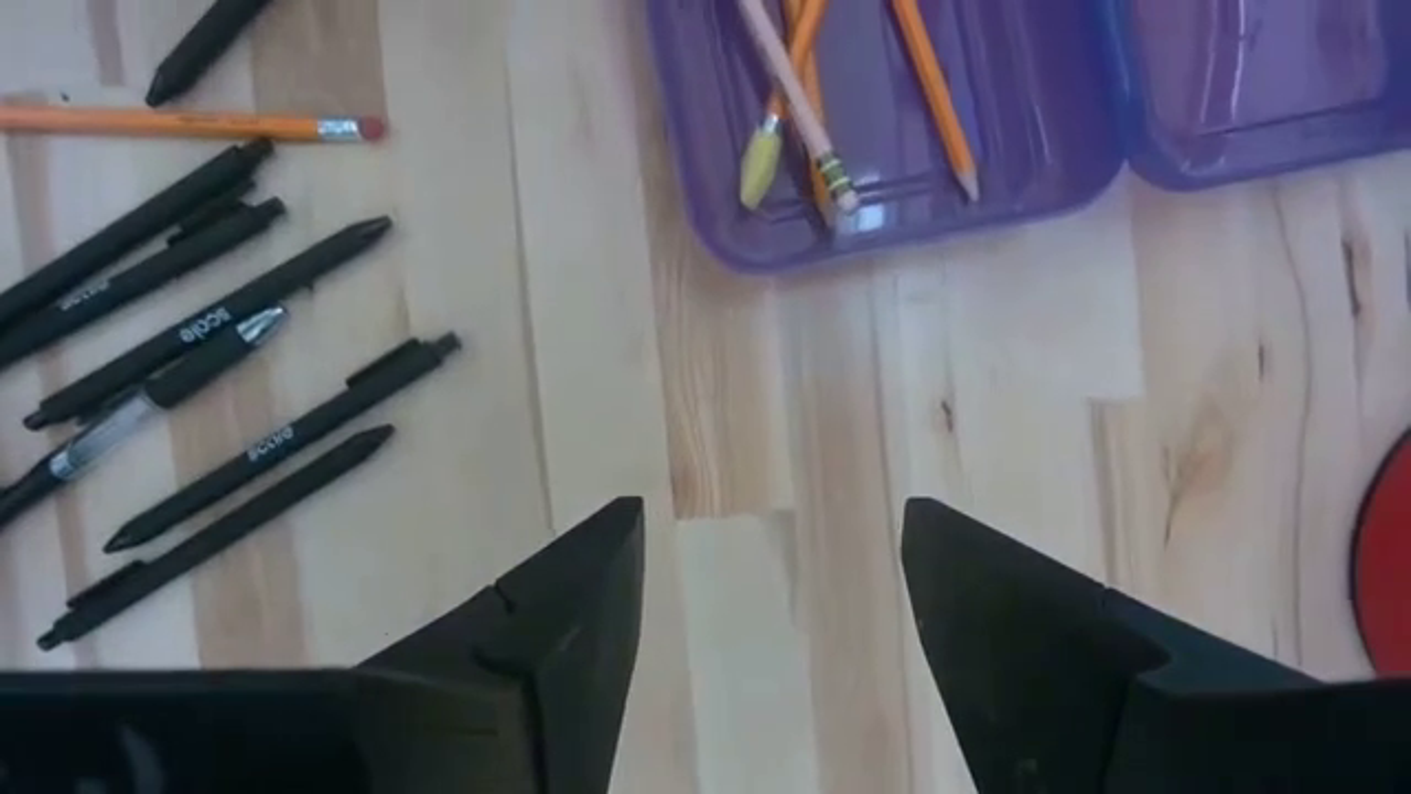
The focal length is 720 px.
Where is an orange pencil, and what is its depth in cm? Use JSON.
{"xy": [139, 122], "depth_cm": 24.7}
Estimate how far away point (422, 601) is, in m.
0.260
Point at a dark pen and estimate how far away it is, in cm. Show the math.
Location: (413, 360)
Opposite edges: (105, 546), (454, 335)
Size in the image = √((454 − 105)² + (546 − 335)²) = 408 px
True size ≈ 14.6 cm
Depth = focal length × true size / size in the image = 720 × 14.6 / 408 = 25.8 cm
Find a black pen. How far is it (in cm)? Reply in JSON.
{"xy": [139, 576], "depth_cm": 25.2}
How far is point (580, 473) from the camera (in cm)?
25.9
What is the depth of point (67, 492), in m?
0.255
